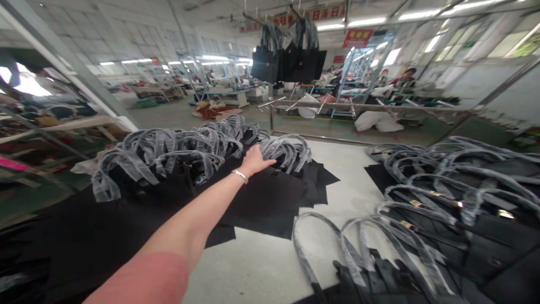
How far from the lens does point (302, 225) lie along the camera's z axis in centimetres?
48.9

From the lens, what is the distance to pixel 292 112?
13.021ft

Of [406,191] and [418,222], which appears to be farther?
[406,191]

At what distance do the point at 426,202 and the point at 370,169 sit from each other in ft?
0.96

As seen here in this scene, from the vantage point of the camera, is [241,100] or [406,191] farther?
[241,100]

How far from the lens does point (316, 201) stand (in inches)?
22.89

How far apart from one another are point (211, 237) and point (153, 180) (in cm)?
34.9

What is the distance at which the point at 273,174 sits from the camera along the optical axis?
22.14 inches

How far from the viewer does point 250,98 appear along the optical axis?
5090 millimetres

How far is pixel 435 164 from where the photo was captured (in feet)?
1.92

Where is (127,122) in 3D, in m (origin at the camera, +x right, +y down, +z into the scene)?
(-0.628, -0.182, 0.581)

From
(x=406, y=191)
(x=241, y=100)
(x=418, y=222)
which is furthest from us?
(x=241, y=100)

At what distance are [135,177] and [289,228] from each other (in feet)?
2.10

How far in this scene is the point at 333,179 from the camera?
0.69 m

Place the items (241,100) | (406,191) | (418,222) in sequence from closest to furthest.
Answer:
(418,222) < (406,191) < (241,100)

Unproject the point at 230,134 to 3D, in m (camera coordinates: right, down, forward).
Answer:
(-0.252, -0.166, 0.831)

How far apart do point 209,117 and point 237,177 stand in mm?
4158

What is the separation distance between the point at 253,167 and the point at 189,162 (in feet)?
1.33

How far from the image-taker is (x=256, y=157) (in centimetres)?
42.0

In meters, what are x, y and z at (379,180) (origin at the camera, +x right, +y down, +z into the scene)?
(0.561, 0.182, 0.690)

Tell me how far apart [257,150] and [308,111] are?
3568 mm

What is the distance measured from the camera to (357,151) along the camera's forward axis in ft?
2.98
